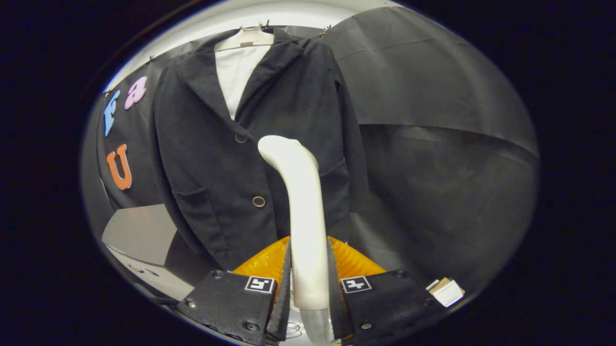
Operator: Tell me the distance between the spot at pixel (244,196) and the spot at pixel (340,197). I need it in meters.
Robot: 0.189
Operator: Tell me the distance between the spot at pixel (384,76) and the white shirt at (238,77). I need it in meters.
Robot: 0.434
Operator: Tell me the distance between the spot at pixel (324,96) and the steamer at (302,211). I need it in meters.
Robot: 0.237
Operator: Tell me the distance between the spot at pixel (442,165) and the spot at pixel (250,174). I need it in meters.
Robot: 0.505
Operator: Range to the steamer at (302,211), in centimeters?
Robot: 12.9
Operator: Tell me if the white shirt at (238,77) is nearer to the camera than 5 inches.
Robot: nope
